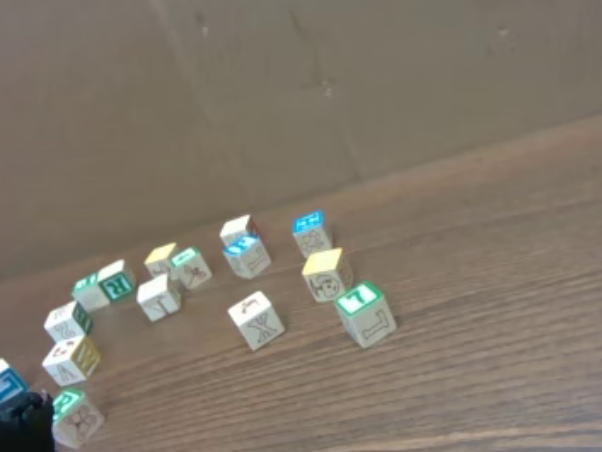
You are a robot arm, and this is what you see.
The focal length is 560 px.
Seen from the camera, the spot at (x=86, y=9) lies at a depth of 63 centimetres.
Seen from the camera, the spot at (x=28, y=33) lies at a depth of 66 centimetres.
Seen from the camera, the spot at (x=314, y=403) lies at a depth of 37 centimetres.
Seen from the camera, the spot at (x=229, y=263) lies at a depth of 57 centimetres.
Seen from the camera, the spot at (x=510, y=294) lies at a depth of 37 centimetres.
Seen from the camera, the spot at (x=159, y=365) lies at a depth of 49 centimetres.
